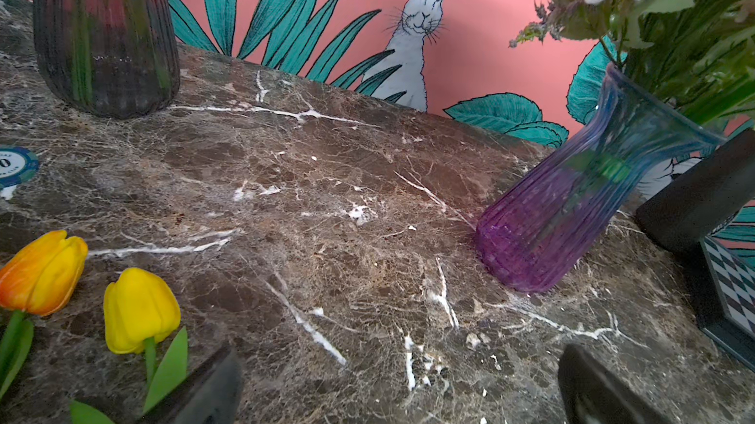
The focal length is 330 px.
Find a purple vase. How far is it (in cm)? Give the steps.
Position in the image: (538, 229)
Endpoints: (510, 287), (665, 104)
Span in pixels = sqrt((665 - 510)^2 + (287 - 104)^2) = 240 px
Real span ≈ 21.1 cm
Distance = focal length * real span / span in pixels = 330 * 21.1 / 240 = 29.0 cm
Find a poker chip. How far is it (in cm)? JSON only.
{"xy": [12, 173], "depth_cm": 23.6}
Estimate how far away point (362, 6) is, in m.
0.484
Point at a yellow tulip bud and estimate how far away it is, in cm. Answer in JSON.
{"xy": [141, 306], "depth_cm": 18.7}
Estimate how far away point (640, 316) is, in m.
0.428
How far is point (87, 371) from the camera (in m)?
0.184
